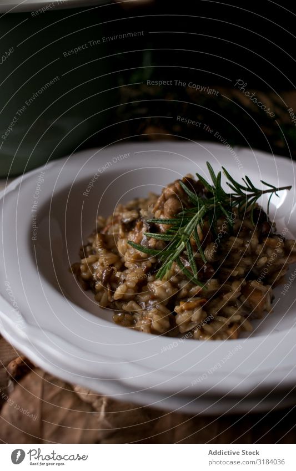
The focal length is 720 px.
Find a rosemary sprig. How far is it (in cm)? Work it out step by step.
Location: (198, 218)
Endpoints: (156, 275), (262, 181)
Size in pixels = √((262 - 156)² + (275 - 181)²) = 142 px
True size ≈ 7.5 cm
Distance from the camera = focal length × true size / size in pixels = 720 × 7.5 / 142 = 38.0 cm
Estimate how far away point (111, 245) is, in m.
0.417
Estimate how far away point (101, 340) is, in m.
0.341
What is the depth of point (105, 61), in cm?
48.8
